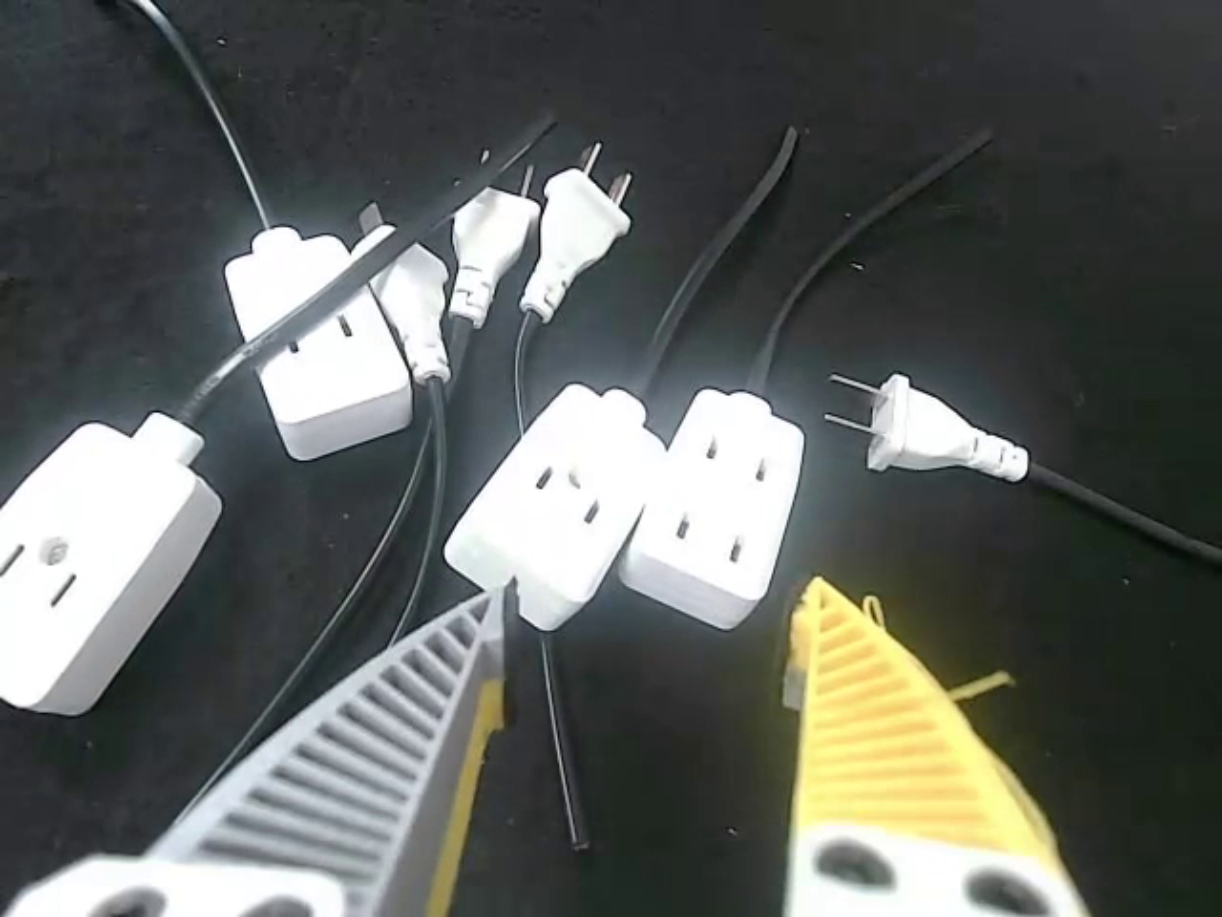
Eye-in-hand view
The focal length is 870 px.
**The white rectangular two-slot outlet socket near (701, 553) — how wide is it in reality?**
about 2.9 centimeters

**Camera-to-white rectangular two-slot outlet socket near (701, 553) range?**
about 18.1 centimeters

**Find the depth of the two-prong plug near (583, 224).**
about 23.5 centimeters

